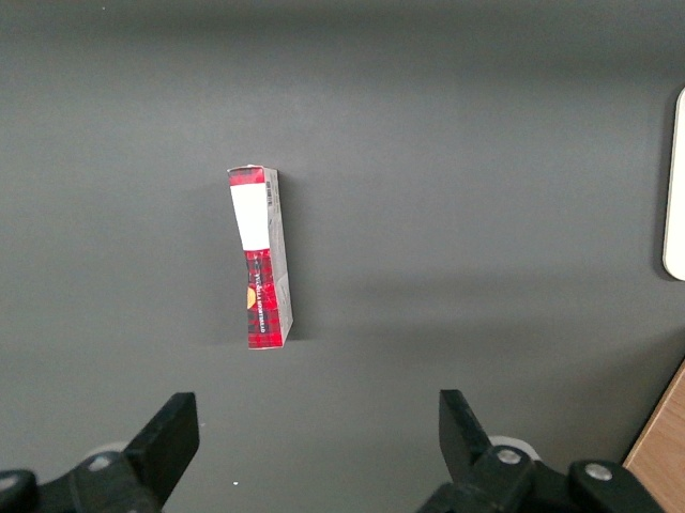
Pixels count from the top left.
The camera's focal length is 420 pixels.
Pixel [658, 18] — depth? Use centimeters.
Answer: 48.5 cm
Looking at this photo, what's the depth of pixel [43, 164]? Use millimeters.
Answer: 509 mm
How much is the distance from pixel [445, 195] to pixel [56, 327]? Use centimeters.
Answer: 53.9 cm
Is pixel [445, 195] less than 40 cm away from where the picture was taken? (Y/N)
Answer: N
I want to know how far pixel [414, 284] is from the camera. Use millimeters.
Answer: 542 mm
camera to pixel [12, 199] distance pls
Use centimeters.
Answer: 51.7 cm
